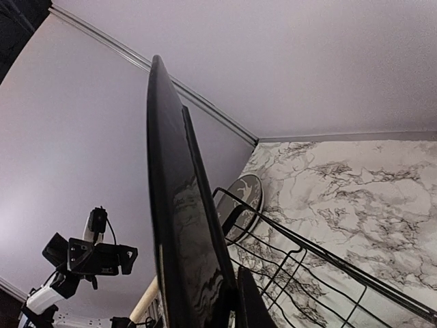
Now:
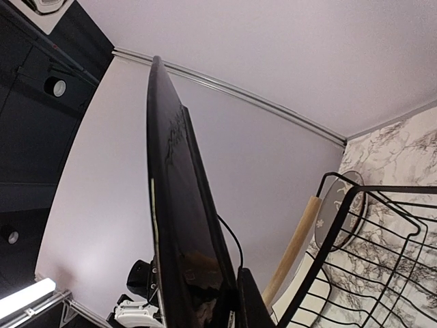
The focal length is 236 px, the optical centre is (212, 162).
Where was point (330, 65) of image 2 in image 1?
[254, 76]
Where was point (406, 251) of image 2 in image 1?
[287, 264]
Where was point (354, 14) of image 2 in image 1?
[288, 42]
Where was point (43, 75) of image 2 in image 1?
out of view
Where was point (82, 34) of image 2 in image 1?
out of view
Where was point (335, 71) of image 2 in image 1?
[258, 83]
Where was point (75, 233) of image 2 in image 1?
out of view
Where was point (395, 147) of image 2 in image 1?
[298, 165]
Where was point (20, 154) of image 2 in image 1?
out of view
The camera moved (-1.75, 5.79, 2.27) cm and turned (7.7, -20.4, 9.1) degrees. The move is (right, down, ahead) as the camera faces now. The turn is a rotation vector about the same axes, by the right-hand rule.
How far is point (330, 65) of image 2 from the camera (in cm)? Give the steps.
Same point in image 1: (254, 76)
Lens distortion: too large to triangulate
Depth by eye ≈ 43.2 cm
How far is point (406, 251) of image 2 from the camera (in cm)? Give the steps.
Same point in image 1: (287, 264)
Lens distortion: too large to triangulate
Depth by eye ≈ 27.0 cm
